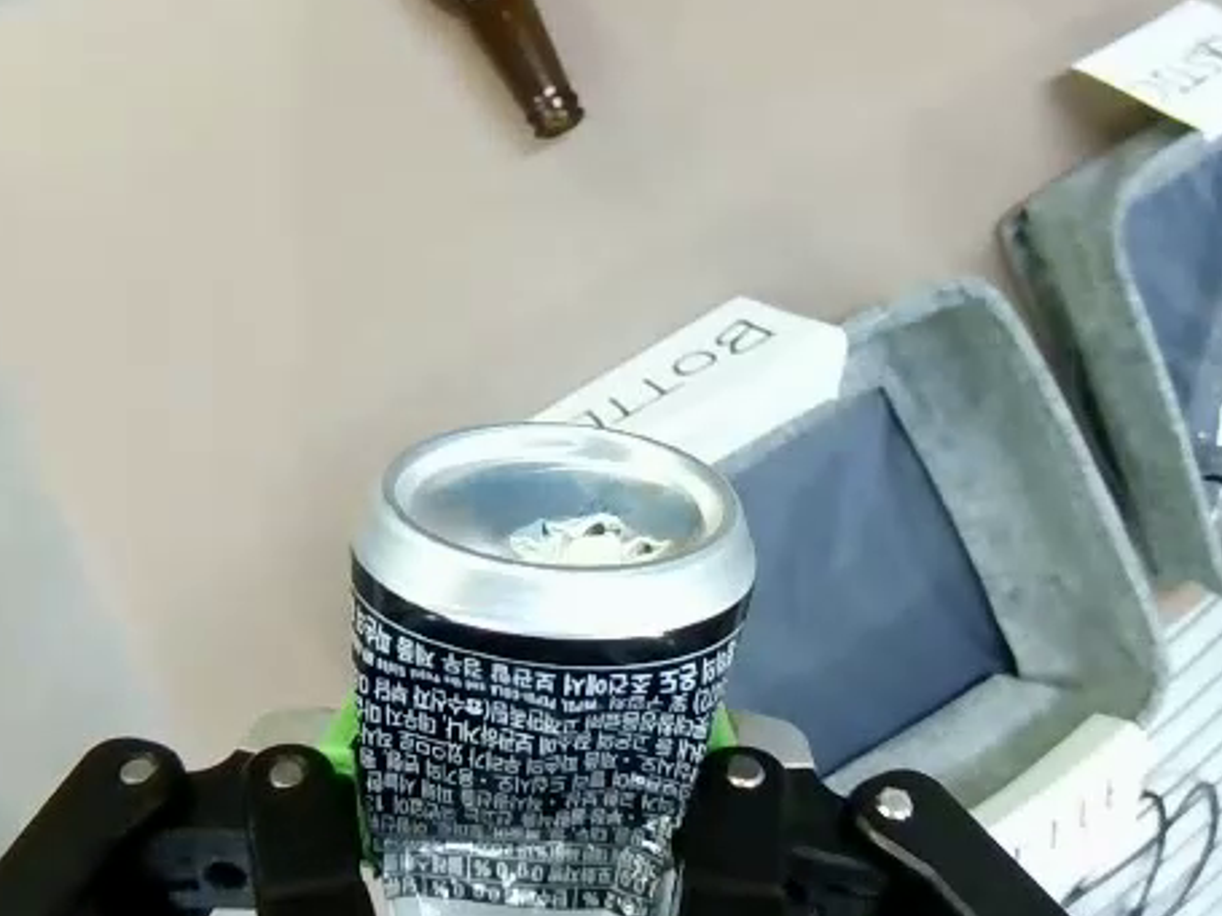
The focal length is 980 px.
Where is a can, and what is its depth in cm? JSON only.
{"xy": [551, 576], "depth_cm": 9.7}
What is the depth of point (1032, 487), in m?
0.407
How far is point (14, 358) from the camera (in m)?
0.458
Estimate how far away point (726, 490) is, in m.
0.114
